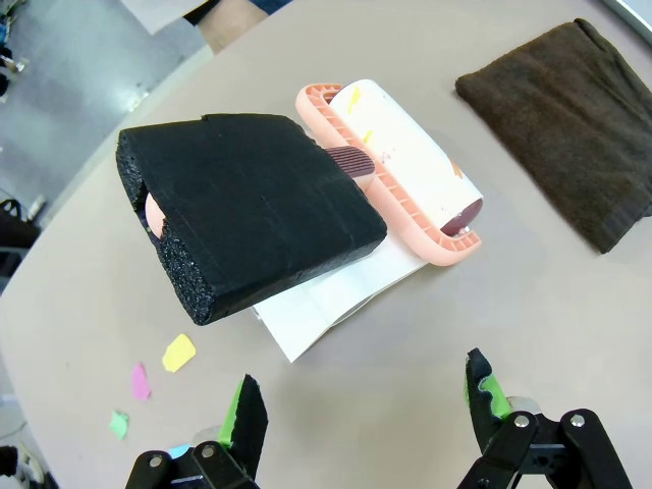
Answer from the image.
The camera sees the white roll at (408,163) at a depth of 19.5 centimeters.
The image puts point (560,32) at a depth of 23.3 centimeters.
Of the white sheet at (326,302) and the black foam handle at (255,210), the camera is closer to the black foam handle.
